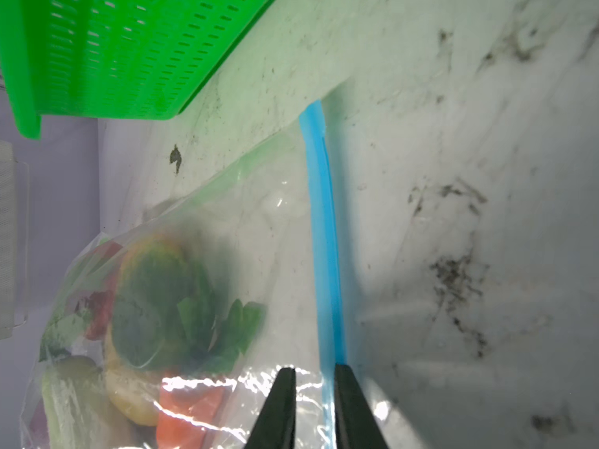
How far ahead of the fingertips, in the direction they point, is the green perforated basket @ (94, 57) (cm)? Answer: approximately 10.1 centimeters
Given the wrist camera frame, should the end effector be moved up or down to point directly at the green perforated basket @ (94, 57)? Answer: up
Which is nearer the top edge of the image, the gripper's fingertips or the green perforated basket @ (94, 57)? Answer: the green perforated basket @ (94, 57)
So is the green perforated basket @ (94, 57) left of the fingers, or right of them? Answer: left
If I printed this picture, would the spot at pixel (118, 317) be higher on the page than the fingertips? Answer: yes
